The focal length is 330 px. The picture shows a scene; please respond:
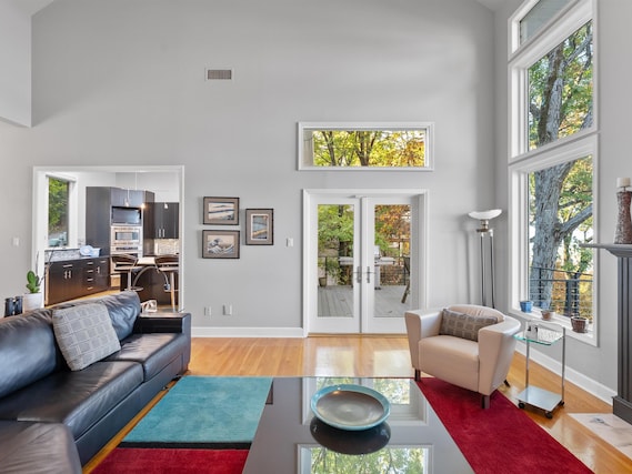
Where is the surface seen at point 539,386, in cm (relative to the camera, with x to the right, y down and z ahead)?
(215, 144, 319)

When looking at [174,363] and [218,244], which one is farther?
[218,244]

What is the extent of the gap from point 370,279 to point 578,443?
2.86m

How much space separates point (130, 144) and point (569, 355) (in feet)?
19.7

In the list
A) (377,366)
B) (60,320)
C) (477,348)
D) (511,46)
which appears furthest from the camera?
(511,46)

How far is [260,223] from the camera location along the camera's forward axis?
4711 mm

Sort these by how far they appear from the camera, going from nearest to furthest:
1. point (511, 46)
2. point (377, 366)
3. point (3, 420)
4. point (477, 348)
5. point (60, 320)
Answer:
point (3, 420), point (60, 320), point (477, 348), point (377, 366), point (511, 46)

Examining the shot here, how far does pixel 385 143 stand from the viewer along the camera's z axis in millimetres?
4860

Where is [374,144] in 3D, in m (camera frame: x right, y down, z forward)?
(0.87, -1.36, 4.85)

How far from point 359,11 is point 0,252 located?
20.9 feet

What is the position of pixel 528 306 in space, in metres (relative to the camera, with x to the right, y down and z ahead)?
(2.38, 0.78, 3.72)

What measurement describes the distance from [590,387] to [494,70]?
4.12m

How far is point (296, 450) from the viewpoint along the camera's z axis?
5.31ft

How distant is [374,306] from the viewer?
4.83 meters

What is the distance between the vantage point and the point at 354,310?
483 centimetres

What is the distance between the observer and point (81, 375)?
7.16 ft

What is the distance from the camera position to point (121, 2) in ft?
15.6

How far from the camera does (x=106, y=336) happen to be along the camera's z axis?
2564 millimetres

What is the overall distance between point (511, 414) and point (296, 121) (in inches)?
163

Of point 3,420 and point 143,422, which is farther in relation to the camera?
point 143,422

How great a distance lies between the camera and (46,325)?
2.30 m

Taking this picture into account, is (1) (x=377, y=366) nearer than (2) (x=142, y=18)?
Yes

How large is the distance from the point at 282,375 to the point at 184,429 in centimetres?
119
